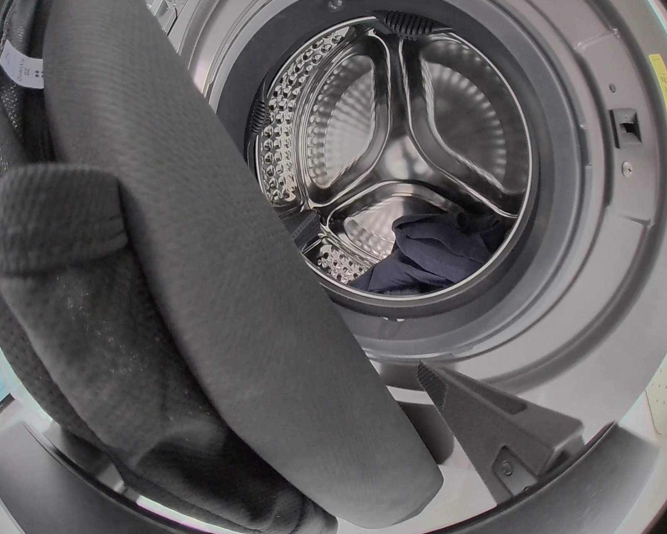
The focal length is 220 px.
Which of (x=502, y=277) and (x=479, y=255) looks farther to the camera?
(x=479, y=255)

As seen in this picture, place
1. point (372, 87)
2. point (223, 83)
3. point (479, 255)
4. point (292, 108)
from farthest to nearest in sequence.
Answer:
point (292, 108), point (372, 87), point (479, 255), point (223, 83)

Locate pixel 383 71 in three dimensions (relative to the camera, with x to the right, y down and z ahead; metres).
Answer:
(0.097, -0.343, 0.291)

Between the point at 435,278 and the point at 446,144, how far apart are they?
0.738 feet

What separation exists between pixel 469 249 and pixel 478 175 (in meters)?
0.164

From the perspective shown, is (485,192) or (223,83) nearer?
(223,83)

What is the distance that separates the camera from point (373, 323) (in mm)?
244

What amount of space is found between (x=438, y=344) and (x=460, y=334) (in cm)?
2.2

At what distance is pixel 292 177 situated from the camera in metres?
0.471

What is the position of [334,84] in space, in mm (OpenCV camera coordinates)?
(10, -365, 346)

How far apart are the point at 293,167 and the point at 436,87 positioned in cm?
33.5

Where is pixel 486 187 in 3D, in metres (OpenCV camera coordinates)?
(0.269, -0.134, 0.318)

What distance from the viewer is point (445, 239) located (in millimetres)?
267

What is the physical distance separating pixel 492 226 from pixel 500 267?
175mm

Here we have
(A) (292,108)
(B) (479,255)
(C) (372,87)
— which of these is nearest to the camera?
(B) (479,255)

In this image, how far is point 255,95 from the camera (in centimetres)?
17.3

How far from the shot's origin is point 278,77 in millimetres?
174

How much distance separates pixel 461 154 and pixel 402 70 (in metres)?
0.174

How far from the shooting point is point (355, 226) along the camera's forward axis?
1.611ft

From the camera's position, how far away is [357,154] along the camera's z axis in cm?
39.0

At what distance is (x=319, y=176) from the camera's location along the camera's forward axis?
472 mm

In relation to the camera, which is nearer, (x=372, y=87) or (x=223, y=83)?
(x=223, y=83)

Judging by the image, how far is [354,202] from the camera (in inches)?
18.01
